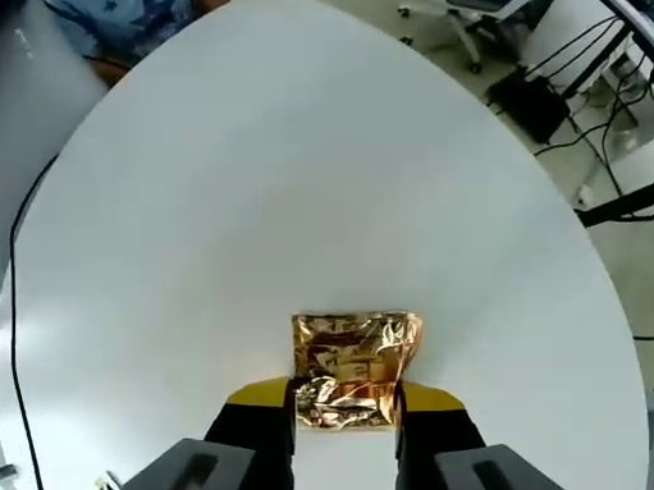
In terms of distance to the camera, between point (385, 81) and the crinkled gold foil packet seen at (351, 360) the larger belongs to point (385, 81).
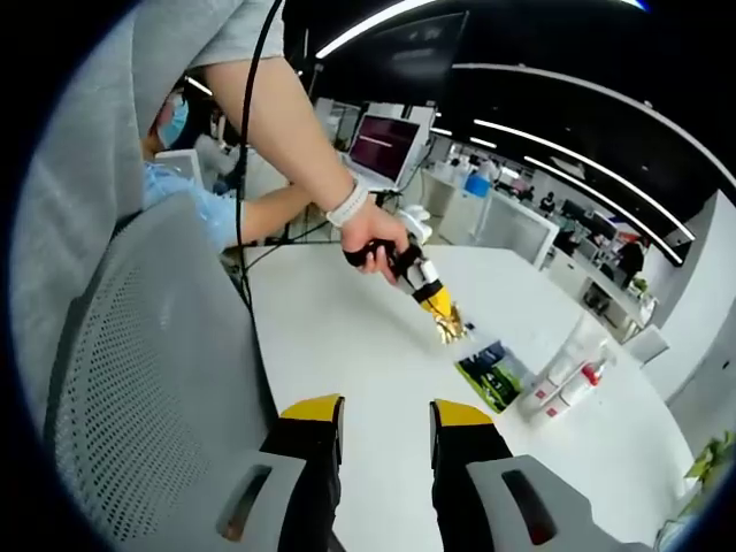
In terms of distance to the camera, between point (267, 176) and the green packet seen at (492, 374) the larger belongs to point (267, 176).
